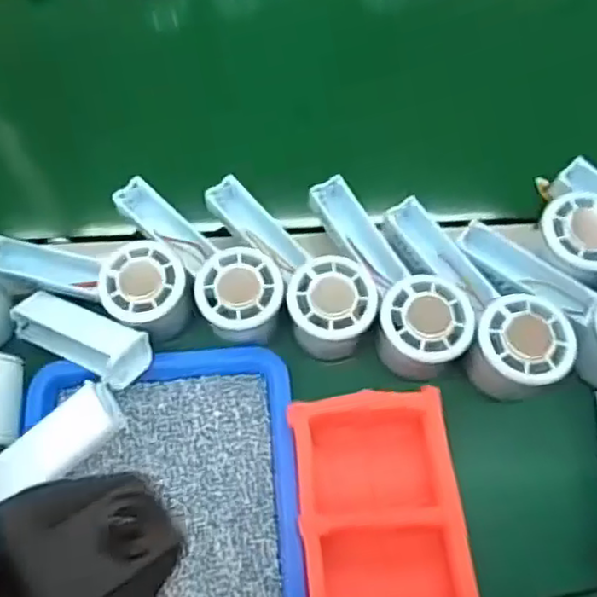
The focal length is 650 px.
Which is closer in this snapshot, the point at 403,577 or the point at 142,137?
the point at 403,577

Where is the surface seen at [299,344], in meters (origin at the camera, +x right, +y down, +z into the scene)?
(0.000, 0.032, 0.481)

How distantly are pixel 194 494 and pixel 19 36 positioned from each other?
0.616 metres

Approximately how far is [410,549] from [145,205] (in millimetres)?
292

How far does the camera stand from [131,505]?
0.120 metres

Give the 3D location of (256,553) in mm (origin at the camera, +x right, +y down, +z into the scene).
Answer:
(-27, 154, 418)

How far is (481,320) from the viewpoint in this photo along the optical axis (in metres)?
0.428

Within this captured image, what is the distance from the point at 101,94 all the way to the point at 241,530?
2.080 ft

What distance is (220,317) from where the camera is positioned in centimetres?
42.6

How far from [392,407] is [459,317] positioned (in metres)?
0.070

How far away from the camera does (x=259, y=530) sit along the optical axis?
0.423m

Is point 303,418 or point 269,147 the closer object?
point 303,418

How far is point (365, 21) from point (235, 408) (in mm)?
603

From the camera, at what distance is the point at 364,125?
0.917 meters

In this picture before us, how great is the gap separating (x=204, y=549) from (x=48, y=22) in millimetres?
645

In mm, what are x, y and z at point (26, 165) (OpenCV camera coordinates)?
(-393, -190, 902)

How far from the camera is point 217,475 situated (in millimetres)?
437

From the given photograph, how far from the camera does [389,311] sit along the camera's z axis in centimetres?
42.6

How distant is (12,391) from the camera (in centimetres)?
43.4

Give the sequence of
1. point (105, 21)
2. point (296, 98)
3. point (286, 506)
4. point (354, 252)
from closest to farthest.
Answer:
point (286, 506) < point (354, 252) < point (105, 21) < point (296, 98)

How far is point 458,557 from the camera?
0.393 meters

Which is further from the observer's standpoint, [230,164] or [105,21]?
[230,164]

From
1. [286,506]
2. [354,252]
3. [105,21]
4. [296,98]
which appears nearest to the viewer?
[286,506]
